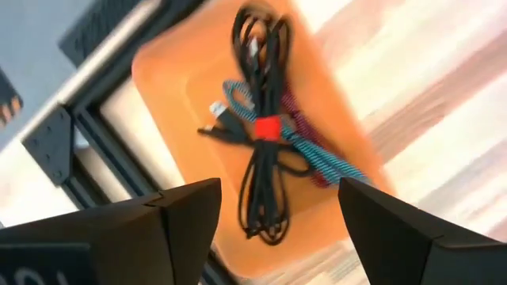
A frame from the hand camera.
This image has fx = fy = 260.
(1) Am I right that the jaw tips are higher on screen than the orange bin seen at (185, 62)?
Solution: No.
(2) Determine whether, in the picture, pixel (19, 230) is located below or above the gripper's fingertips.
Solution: Below.
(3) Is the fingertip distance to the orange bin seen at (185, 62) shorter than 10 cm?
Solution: No.
